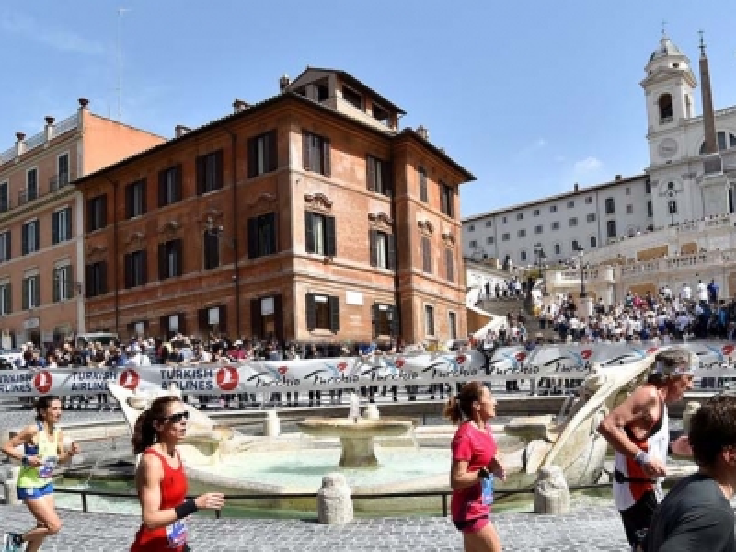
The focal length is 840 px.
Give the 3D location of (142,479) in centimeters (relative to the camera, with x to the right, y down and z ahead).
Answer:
(-124, 112, 456)

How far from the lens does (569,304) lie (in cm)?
3910

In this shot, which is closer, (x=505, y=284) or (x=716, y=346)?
(x=716, y=346)

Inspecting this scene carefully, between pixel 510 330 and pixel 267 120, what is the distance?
525 inches

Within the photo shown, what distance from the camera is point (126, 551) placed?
7957 millimetres

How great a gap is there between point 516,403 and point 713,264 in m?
47.1

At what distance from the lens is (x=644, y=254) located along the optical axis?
7891cm

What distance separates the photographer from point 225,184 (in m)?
36.2

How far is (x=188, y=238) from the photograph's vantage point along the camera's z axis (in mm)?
37329

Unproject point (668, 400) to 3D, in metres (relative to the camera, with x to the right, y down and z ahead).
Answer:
(1.85, 0.76, 5.29)

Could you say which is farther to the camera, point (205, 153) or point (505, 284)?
point (505, 284)

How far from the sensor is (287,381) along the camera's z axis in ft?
76.2

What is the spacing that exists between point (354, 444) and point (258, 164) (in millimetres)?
23875

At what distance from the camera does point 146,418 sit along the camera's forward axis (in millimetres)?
4835

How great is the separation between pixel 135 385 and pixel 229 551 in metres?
16.8

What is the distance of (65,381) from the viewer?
24626 mm

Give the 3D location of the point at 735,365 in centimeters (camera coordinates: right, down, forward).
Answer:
(837, 204, 1977)

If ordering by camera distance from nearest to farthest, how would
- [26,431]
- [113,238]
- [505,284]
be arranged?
[26,431] → [113,238] → [505,284]

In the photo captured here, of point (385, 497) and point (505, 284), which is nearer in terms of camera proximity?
point (385, 497)

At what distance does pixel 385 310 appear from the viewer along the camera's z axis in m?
37.5

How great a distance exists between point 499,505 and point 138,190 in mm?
33229

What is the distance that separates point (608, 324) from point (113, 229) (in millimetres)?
23546

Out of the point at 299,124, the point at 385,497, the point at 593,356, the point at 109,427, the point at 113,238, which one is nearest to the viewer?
the point at 385,497
